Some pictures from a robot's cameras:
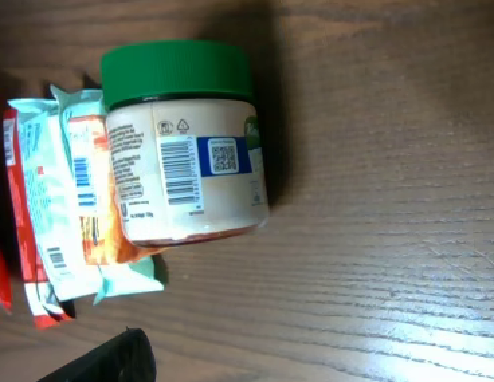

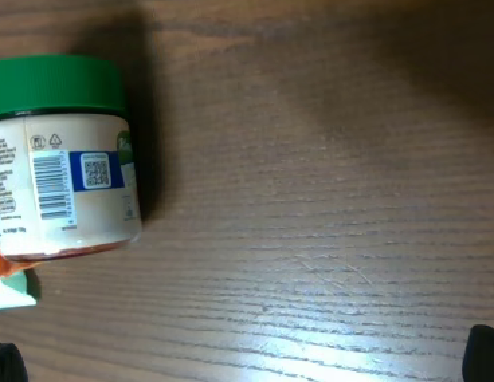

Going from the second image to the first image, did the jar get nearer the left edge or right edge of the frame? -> Right edge.
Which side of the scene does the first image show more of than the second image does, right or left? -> Left.
